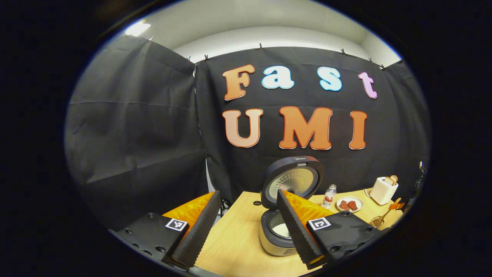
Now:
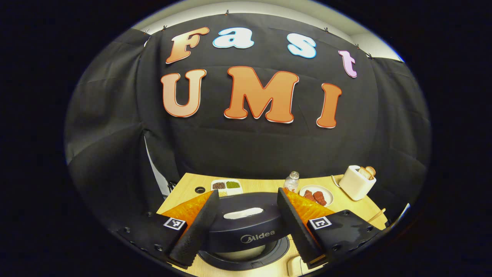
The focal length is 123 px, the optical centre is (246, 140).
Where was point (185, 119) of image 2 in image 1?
[246, 149]
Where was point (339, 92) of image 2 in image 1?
[364, 116]
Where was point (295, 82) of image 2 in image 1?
[330, 115]
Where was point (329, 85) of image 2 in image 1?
[356, 113]
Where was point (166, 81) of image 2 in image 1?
[227, 116]
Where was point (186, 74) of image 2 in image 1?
[246, 112]
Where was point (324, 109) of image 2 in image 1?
[354, 134]
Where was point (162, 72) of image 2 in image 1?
[222, 107]
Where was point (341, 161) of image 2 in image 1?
[372, 175]
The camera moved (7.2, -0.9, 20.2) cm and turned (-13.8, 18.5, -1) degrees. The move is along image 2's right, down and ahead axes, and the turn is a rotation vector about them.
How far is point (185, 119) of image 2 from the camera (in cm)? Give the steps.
Same point in image 1: (246, 149)
Lens distortion: too large to triangulate
Depth by eye ≈ 64.2 cm
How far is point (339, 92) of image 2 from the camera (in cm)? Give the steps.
Same point in image 1: (364, 116)
Lens distortion: too large to triangulate
Depth by eye ≈ 54.1 cm
